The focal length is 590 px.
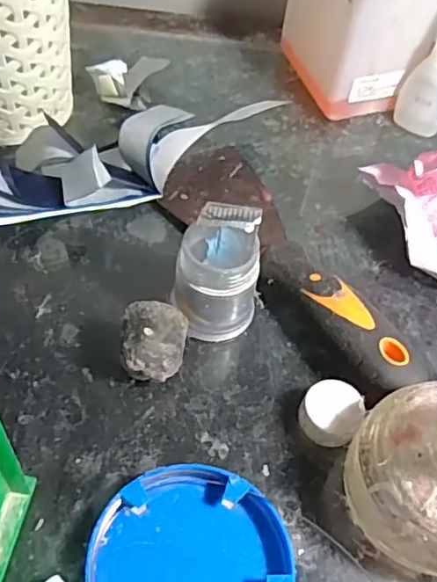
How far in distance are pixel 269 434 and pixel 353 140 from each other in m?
0.235

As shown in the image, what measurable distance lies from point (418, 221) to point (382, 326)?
78mm

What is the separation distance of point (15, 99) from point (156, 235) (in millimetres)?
117

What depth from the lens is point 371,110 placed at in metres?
0.429

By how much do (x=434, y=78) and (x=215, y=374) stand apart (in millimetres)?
248

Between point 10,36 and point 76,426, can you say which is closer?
point 76,426

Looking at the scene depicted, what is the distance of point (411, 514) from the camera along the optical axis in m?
0.217

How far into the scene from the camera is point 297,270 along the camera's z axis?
314mm

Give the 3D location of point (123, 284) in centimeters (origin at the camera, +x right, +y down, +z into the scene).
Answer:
(-5.2, -0.3, 32.3)

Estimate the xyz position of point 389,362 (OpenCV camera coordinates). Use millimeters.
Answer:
(80, 34, 278)

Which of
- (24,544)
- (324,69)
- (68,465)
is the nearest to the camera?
(24,544)

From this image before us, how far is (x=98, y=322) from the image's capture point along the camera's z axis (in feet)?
1.005

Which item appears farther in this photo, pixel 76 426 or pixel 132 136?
pixel 132 136

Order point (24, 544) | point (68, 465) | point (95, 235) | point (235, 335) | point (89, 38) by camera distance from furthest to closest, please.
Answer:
point (89, 38) → point (95, 235) → point (235, 335) → point (68, 465) → point (24, 544)

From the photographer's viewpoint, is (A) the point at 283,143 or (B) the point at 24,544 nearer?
(B) the point at 24,544

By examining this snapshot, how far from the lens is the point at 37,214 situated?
348mm

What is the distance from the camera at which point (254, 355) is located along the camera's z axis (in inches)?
11.97

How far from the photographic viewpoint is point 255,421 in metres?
0.280

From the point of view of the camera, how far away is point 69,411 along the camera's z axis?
273 millimetres

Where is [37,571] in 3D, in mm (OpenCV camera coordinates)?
(-74, 114, 228)

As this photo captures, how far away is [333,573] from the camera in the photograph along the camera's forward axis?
0.240 metres

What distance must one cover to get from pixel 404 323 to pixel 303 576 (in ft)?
0.490

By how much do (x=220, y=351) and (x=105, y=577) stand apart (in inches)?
4.85
